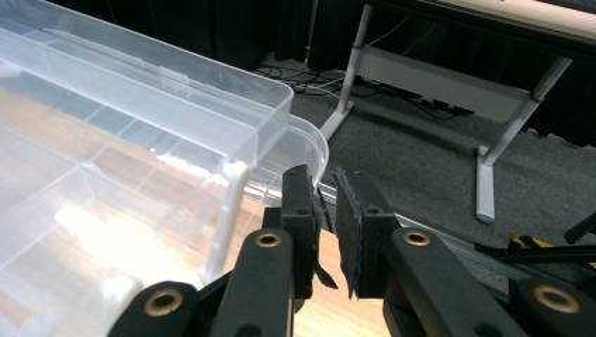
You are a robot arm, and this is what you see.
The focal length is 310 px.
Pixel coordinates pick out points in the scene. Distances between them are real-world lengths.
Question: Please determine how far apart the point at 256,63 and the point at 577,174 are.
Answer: They're about 185.5 centimeters apart.

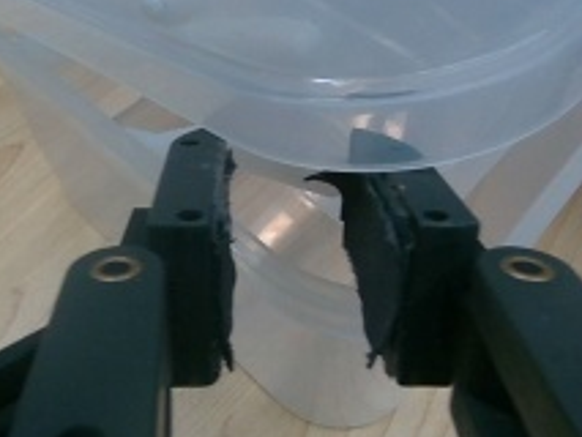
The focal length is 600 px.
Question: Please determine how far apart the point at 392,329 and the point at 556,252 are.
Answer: They're about 17.8 centimeters apart.

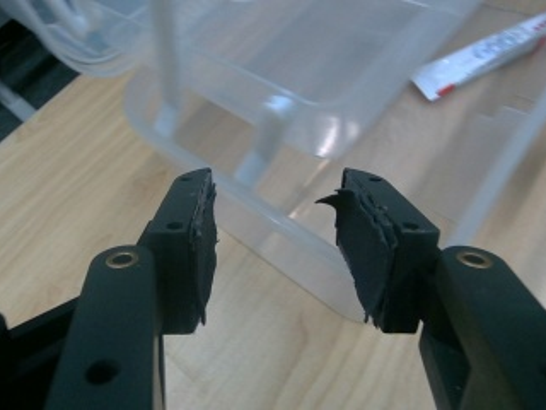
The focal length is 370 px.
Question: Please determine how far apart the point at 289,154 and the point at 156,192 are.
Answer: They're about 11.1 centimeters apart.

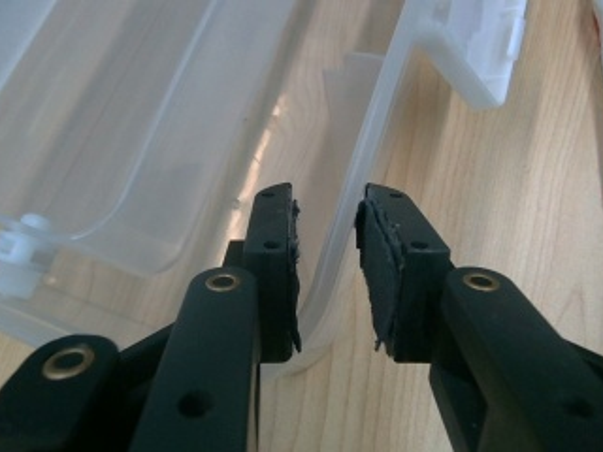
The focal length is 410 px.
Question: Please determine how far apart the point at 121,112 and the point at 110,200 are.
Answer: They're about 5.9 centimeters apart.

